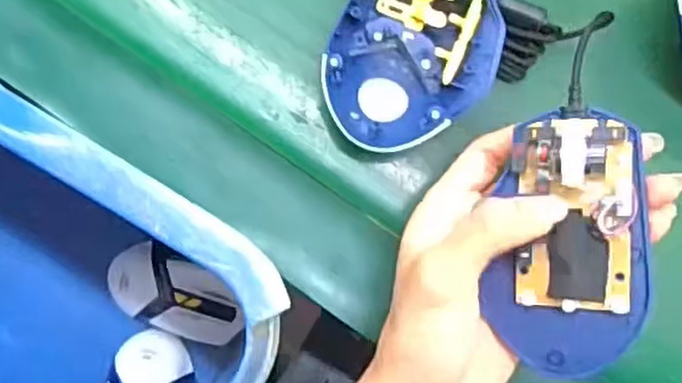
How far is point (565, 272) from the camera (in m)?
0.30
